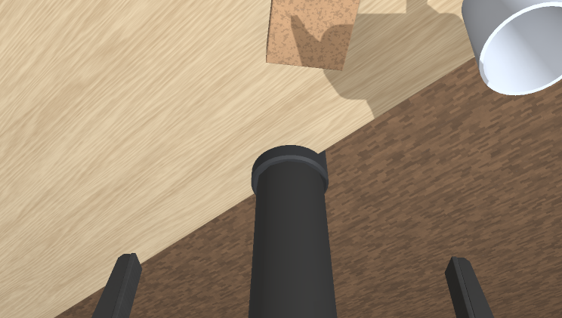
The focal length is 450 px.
| the box at pixel (312,22) camera depth (cm) | 37.3 |
| the point at (97,108) depth (cm) | 47.5 |
| the point at (444,302) distance from lens (cm) | 218.5 |
| depth at the cup at pixel (525,38) (cm) | 38.6 |
| distance from camera to the point at (63,199) (cm) | 57.0 |
| the box at pixel (312,22) to the cup at pixel (525,38) dist (cm) | 18.2 |
| camera proximity the point at (145,308) vs the point at (385,63) | point at (385,63) |
